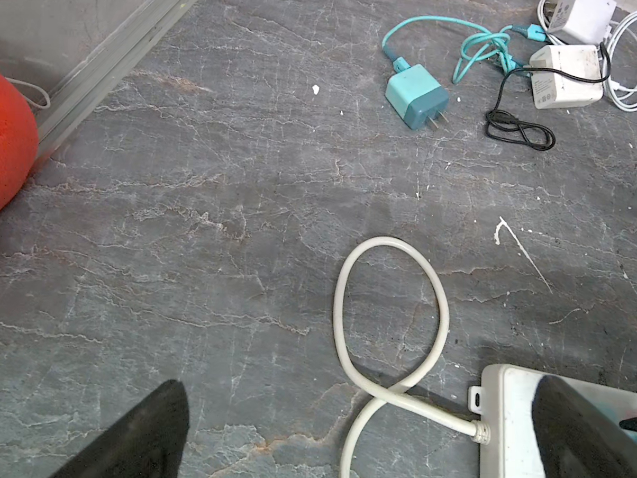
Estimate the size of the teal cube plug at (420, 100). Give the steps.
Real size ≈ 5.2 cm
Edge pixels: (397, 73), (435, 118)
Size in pixels = √((435 - 397)² + (118 - 73)²) = 59 px
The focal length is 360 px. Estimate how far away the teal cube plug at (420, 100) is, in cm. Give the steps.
Distance = focal length · real size / size in pixels = 360 · 5.2 / 59 = 31.7 cm
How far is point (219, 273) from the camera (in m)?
0.25
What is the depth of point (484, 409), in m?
0.24
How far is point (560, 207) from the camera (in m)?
0.33
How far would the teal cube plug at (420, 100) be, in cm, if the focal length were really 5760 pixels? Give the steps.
Distance = focal length · real size / size in pixels = 5760 · 5.2 / 59 = 507.7 cm
